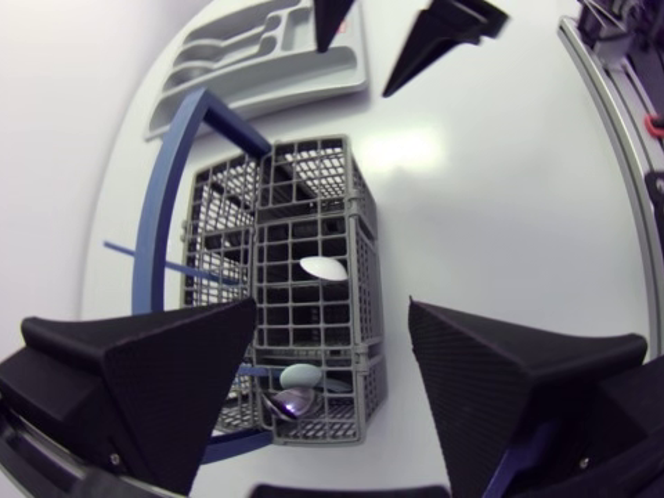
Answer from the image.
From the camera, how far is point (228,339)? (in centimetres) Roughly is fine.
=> Its depth is about 9 centimetres.
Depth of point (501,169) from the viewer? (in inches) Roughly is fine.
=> The depth is 12 inches.
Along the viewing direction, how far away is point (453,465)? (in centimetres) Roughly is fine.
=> About 6 centimetres.
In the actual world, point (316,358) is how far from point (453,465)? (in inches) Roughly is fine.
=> Straight line: 5 inches.
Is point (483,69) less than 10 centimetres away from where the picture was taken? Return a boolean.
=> false
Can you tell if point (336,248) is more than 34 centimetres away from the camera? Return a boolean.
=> false
